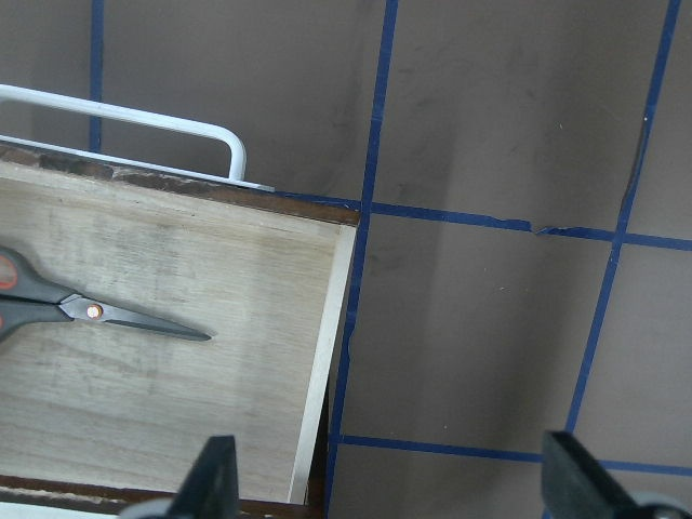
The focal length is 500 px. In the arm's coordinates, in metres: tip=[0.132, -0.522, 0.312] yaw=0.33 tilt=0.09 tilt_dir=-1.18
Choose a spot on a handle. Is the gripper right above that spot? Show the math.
Handle: at (20, 281)
Where the gripper would land: (360, 262)
Gap right in the image: about -0.232 m
Gap up in the image: about 0.016 m (measured in the arm's xy plane; from this camera angle, the point appears below the landing spot)
Image right, in the arm's axes = (cos(yaw), sin(yaw)) = (cos(0.33), sin(0.33)) = (0.946, 0.324)
Image up, in the arm's axes = (-sin(yaw), cos(yaw)) = (-0.324, 0.946)
Move = gap right * image right + gap up * image up = -0.232 * (0.946, 0.324) + 0.016 * (-0.324, 0.946) = (-0.225, -0.060) m
Goal = tip + move = (0.132, -0.522) + (-0.225, -0.060) = (-0.093, -0.582) m
Length of the move = sqrt((-0.225)^2 + (-0.060)^2) = 0.233 m
Lined up (within 0.02 m)? 0.233 >= 0.02, so no
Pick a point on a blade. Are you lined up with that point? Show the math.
Blade: at (78, 307)
Where the gripper would land: (360, 262)
Gap right in the image: about -0.195 m
Gap up in the image: about -0.003 m
Image right, in the arm's axes = (cos(yaw), sin(yaw)) = (cos(0.33), sin(0.33)) = (0.946, 0.324)
Image up, in the arm's axes = (-sin(yaw), cos(yaw)) = (-0.324, 0.946)
Move = gap right * image right + gap up * image up = -0.195 * (0.946, 0.324) + (-0.003) * (-0.324, 0.946) = (-0.183, -0.066) m
Goal = tip + move = (0.132, -0.522) + (-0.183, -0.066) = (-0.051, -0.588) m
Length of the move = sqrt((-0.183)^2 + (-0.066)^2) = 0.195 m
Lined up (within 0.02 m)? 0.195 >= 0.02, so no
